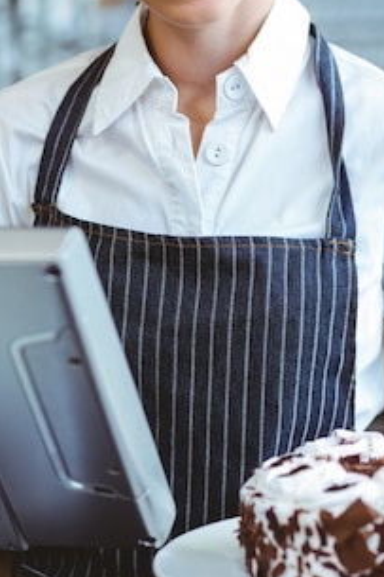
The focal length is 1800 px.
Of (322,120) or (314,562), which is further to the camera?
(322,120)

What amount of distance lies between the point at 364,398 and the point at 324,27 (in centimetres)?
157

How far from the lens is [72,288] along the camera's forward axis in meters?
1.17

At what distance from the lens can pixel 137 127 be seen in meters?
1.82

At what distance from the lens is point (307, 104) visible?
179 centimetres

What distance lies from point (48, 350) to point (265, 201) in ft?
1.98

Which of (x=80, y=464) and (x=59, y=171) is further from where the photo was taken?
(x=59, y=171)

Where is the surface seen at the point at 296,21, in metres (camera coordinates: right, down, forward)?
(0.11, -0.27, 1.81)

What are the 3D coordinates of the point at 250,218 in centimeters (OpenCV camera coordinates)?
(6, -7, 177)

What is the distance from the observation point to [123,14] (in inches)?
145

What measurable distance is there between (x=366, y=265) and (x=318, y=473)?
396mm

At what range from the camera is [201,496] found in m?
1.74

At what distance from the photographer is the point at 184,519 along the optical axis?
175 cm

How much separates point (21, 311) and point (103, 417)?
0.10 metres

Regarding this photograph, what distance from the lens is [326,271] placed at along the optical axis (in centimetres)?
172

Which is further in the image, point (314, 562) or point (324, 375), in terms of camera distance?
point (324, 375)

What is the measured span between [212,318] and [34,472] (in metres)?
0.46

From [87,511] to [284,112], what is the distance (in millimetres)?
602

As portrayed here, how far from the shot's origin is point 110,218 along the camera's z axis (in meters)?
1.82

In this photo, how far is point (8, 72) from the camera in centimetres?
317

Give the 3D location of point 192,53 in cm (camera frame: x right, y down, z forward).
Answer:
(0, -24, 182)
